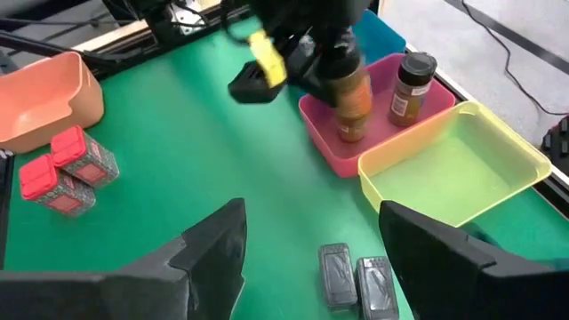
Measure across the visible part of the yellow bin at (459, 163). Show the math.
Actual span ≈ 13.7 cm
Edges: (426, 120), (476, 215)
Apparent span = √((476 − 426)² + (215 − 120)²) = 107 px
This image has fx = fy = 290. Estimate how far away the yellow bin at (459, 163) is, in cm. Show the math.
Distance = focal length × actual span ÷ apparent span = 290 × 13.7 ÷ 107 = 37.1 cm
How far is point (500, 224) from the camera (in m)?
0.356
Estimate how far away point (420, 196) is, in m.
0.389
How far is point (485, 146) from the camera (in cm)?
39.0
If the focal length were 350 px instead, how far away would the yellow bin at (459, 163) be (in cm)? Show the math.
Distance = focal length × actual span ÷ apparent span = 350 × 13.7 ÷ 107 = 44.8 cm
